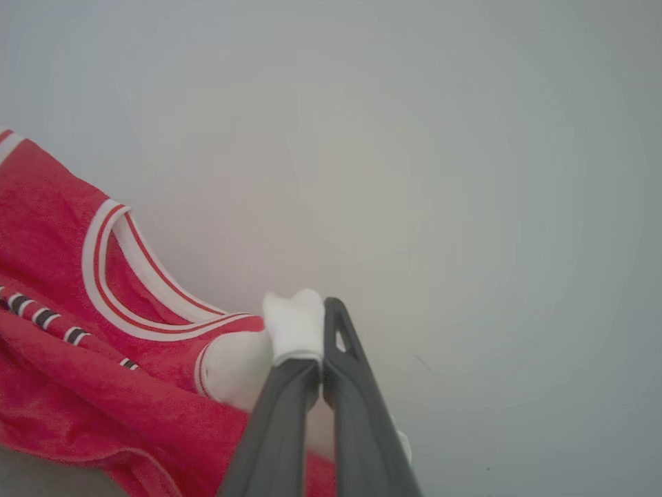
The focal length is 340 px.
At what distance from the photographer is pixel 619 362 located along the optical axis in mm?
193

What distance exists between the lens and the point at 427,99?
19.1 centimetres

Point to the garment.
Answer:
[49, 276]

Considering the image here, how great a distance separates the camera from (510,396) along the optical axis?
21.6 centimetres

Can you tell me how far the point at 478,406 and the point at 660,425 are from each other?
0.098m

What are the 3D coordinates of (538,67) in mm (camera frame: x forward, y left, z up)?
(172, -103, 90)

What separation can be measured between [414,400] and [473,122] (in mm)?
190

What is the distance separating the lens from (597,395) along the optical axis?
201mm

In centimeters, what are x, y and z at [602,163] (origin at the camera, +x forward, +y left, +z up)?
(17.4, -13.6, 4.3)

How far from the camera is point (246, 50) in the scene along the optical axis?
216 mm

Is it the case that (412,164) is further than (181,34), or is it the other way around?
(181,34)

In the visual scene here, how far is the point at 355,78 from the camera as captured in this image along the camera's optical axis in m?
0.198

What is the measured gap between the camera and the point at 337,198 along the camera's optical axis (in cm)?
22.6

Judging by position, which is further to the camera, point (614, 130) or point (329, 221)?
point (329, 221)

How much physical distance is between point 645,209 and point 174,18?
0.308m

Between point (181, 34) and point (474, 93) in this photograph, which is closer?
point (474, 93)

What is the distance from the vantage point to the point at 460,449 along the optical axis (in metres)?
0.246

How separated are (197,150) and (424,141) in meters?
0.198
